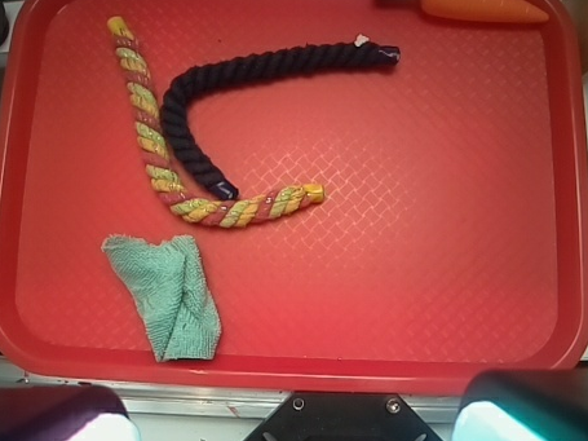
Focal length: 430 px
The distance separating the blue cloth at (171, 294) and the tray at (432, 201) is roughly eighteen centimetres.
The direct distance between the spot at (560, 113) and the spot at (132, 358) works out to thirty-two centimetres.
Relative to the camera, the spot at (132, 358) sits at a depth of twenty-five centimetres.
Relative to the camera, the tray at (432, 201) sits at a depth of twenty-eight centimetres.
